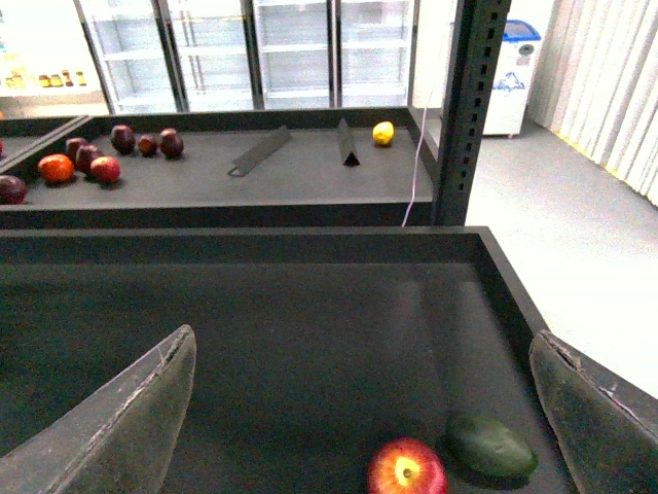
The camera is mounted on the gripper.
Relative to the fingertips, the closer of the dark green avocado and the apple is the apple.
